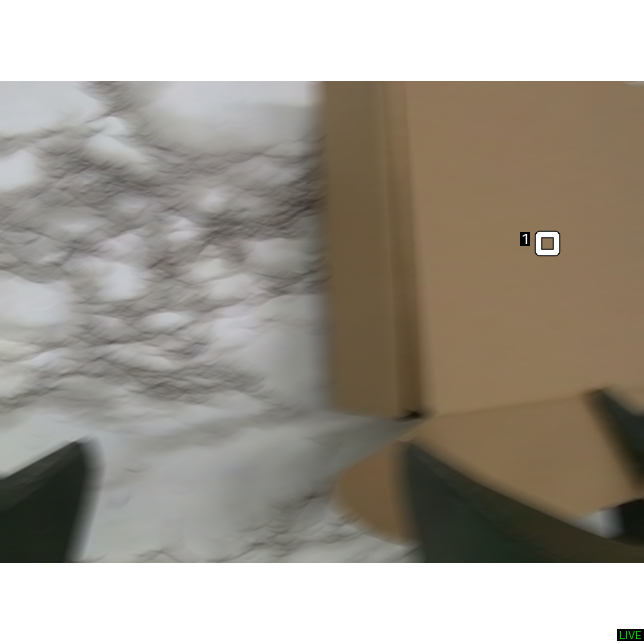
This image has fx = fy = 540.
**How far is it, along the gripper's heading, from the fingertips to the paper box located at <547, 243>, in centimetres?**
about 16.2 cm

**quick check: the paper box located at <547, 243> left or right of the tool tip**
right

